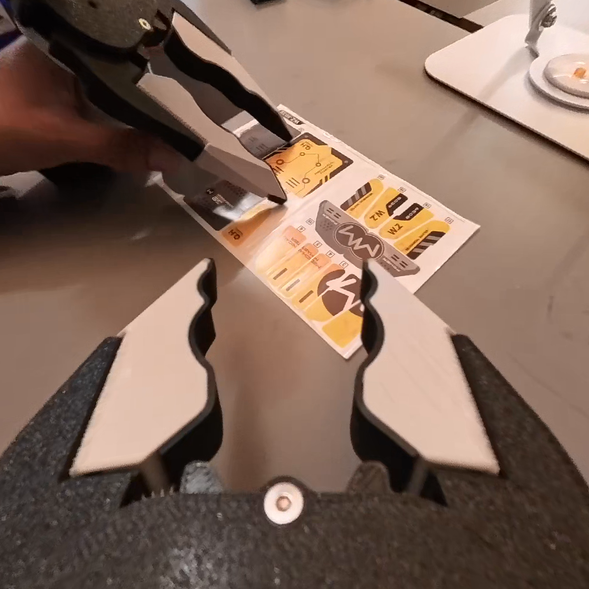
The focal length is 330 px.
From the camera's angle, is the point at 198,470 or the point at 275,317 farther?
the point at 275,317

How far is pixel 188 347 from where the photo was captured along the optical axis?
0.087m

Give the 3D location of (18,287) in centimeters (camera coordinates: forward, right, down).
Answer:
(20.0, -16.7, -0.5)

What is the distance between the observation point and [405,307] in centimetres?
10.4

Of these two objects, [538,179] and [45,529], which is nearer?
[45,529]

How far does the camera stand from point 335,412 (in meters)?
0.162

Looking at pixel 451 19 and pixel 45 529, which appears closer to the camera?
pixel 45 529

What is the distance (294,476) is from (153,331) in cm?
9.9

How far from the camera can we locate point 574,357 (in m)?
0.172

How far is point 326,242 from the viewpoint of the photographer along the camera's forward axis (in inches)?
8.37

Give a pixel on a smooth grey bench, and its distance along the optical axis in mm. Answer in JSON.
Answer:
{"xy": [540, 326], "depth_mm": 181}

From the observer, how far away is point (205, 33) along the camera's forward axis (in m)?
0.206

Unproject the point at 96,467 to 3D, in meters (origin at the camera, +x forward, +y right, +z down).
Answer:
(0.061, -0.036, 0.032)

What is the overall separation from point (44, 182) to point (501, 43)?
0.422m

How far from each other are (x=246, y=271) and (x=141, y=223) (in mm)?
84

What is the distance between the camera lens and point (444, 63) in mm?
305

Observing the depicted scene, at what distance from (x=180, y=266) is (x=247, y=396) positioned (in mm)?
92

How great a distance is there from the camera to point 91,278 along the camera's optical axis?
0.202m
